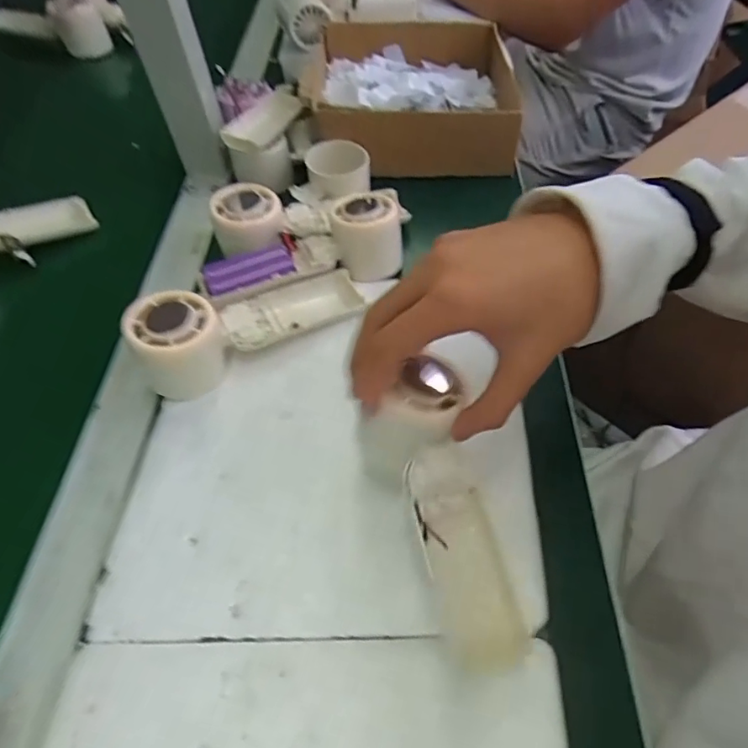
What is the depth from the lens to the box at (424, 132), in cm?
59.4
